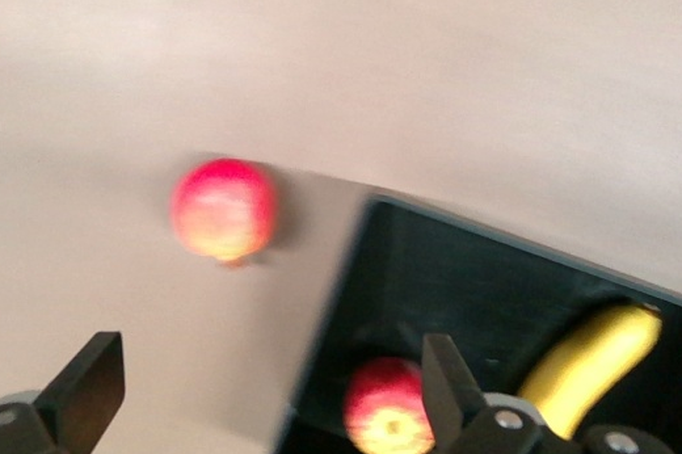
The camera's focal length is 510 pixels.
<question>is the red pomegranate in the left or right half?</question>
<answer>left</answer>
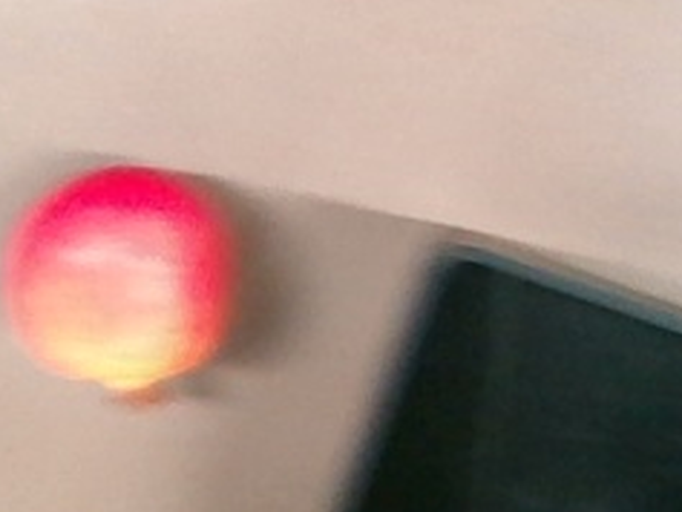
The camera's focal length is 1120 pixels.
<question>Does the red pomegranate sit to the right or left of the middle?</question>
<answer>left</answer>
